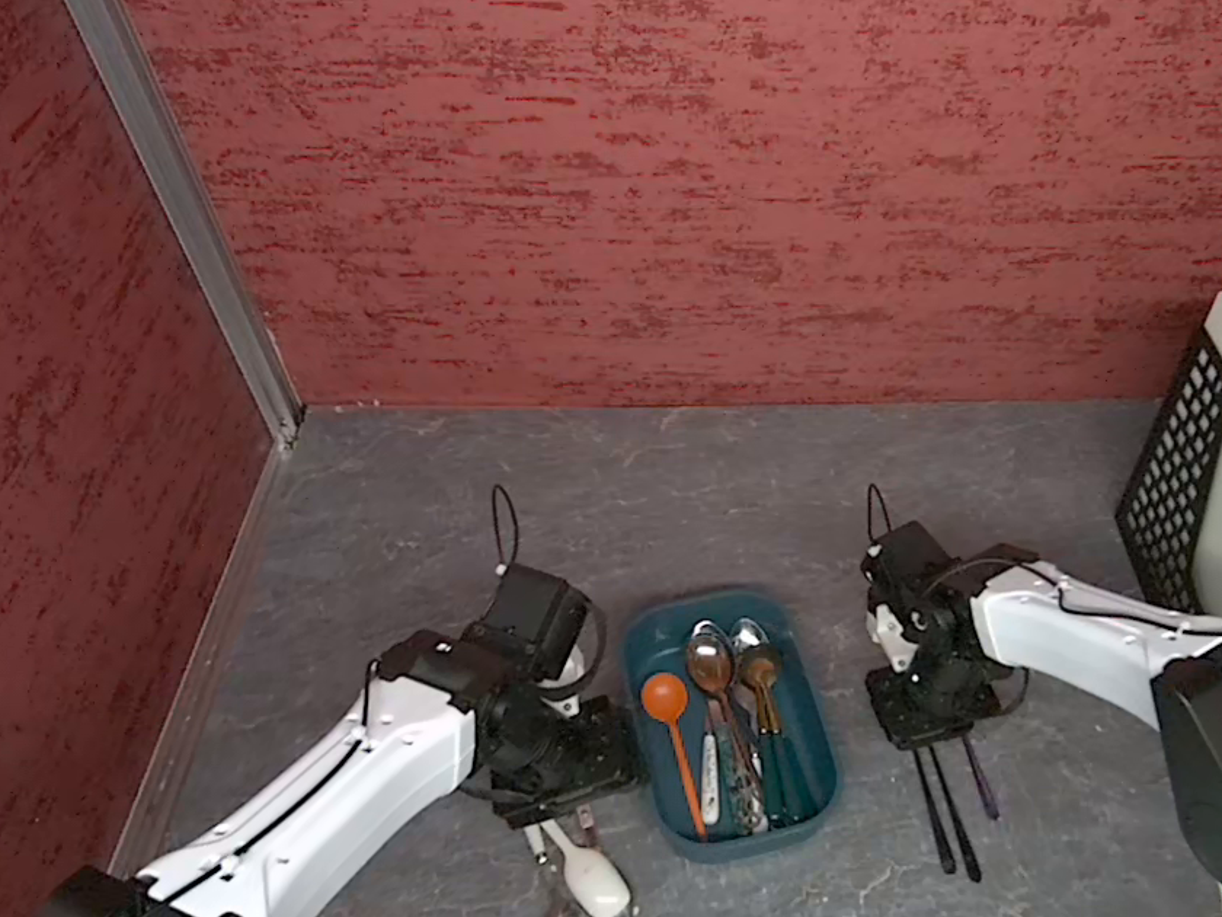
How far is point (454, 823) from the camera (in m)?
0.918
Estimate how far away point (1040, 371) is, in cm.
122.9
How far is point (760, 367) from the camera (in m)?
1.219
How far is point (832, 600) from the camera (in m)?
1.071
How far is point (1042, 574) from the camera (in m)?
0.704
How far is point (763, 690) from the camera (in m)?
0.979
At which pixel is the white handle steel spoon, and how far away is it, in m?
(712, 660), 0.990 m
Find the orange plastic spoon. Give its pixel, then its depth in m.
(667, 699), 0.981 m
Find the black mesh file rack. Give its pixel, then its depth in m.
(1155, 510), 1.043 m
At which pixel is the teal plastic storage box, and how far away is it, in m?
(656, 632), 0.965 m
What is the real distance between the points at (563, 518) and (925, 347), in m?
0.450
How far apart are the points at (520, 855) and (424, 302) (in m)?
0.600
